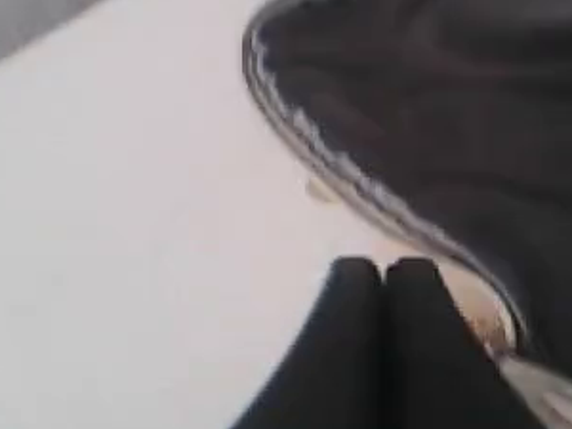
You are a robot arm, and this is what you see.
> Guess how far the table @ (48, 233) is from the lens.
Somewhere near 54.4cm.
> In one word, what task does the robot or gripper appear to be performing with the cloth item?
Folding
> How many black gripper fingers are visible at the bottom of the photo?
There are two black gripper fingers.
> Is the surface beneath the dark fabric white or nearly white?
Yes, it is whitish.
